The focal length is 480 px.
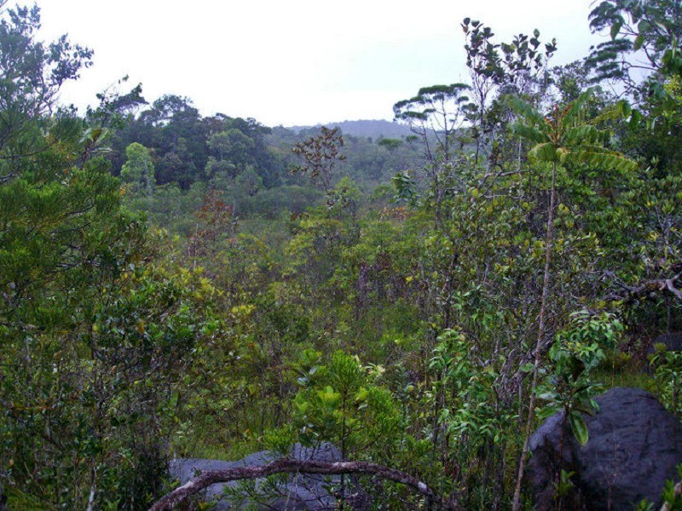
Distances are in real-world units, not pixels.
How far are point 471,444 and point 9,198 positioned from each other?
276cm

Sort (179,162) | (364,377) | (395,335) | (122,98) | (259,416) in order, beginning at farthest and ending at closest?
(179,162) > (395,335) > (259,416) > (122,98) > (364,377)

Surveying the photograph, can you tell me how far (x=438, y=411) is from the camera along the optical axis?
3.21 metres

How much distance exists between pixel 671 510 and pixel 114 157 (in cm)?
3039

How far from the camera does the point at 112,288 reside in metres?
2.99

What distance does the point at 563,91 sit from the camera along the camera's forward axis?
10742 mm

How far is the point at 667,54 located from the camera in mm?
1534

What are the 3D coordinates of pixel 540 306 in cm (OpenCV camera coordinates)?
(126, 32, 303)

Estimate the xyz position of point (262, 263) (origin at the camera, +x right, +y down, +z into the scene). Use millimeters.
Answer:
(-1683, 175, 10336)

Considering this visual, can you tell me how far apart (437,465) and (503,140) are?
160 inches

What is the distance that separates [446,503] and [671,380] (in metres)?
2.42

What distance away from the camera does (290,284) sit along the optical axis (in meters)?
8.59

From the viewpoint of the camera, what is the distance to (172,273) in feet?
16.1

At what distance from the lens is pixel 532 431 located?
3508 mm

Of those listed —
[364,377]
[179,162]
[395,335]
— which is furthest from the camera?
[179,162]

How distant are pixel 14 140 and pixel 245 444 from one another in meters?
3.07

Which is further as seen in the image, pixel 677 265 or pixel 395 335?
pixel 395 335

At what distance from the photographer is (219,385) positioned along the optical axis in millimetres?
4398

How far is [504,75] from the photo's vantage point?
6.38m

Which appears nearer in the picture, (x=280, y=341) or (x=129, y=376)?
(x=129, y=376)

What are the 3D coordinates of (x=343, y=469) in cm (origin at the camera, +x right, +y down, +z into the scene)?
(1, 95, 212)

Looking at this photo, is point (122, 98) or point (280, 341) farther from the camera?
point (280, 341)

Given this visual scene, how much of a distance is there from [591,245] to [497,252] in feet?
2.22
